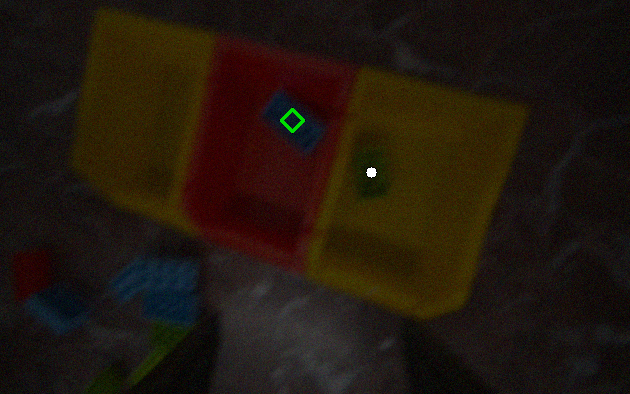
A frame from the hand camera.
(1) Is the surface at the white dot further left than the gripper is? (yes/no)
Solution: no
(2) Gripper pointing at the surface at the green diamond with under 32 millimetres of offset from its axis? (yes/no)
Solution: no
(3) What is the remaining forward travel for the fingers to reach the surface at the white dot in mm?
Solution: approx. 144 millimetres
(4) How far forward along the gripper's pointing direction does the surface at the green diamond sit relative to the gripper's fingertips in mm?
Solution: approx. 181 millimetres
